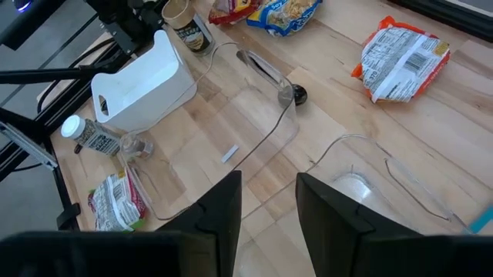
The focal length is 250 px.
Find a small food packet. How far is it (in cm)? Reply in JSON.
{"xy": [406, 55], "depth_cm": 35.5}
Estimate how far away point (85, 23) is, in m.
2.390
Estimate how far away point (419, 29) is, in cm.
37.1
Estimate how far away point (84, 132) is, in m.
0.464
